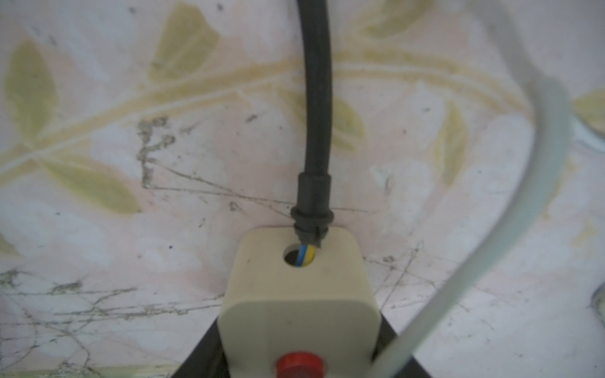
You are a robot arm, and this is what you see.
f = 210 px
What's the distance to the point at (x=418, y=178) from the camera position? -> 71mm.
Quick one: the point at (x=154, y=306) or the point at (x=410, y=166), which is farther out from the camera? -> The point at (x=154, y=306).
does the point at (x=116, y=365) sit further than 60mm away from the lens -> Yes.
Estimate depth: the point at (x=213, y=126). -> 63mm.
Which is the more faraway one, the point at (x=390, y=49) or the point at (x=129, y=285)? -> The point at (x=129, y=285).
I need the actual distance from the point at (x=213, y=126) to the point at (x=418, y=178), not the on-screen one. -> 67mm.
